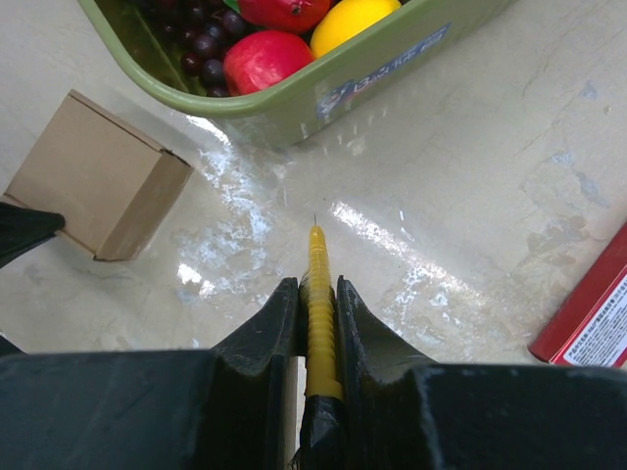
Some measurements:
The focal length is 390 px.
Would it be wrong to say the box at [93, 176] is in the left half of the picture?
No

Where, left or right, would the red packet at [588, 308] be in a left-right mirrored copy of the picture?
Left

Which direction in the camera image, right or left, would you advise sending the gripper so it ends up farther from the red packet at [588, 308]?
Left

